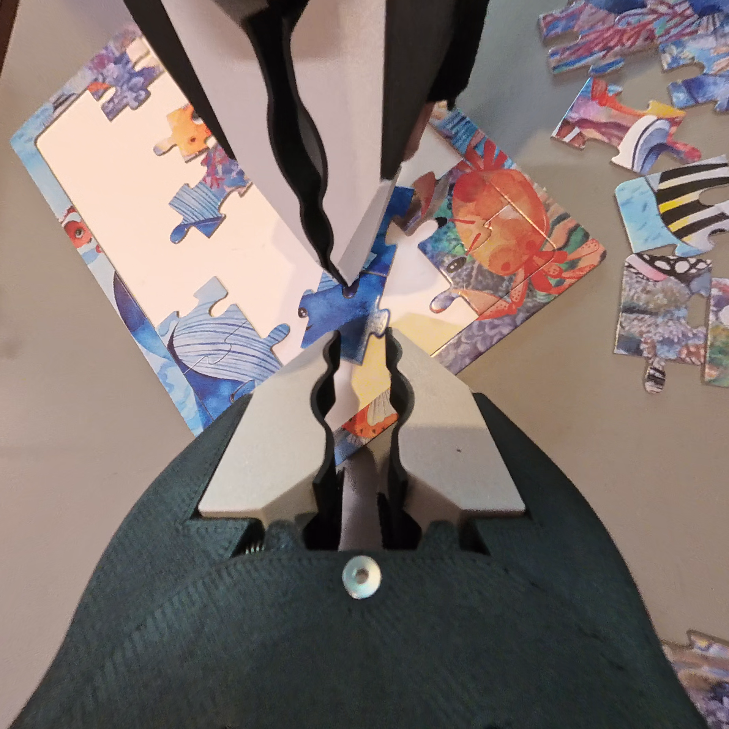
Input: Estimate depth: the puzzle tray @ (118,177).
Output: 0.189 m
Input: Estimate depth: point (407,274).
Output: 0.156 m
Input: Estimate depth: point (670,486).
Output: 0.129 m
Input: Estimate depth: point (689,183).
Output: 0.139 m
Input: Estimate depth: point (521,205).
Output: 0.150 m
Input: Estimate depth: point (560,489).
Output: 0.066 m
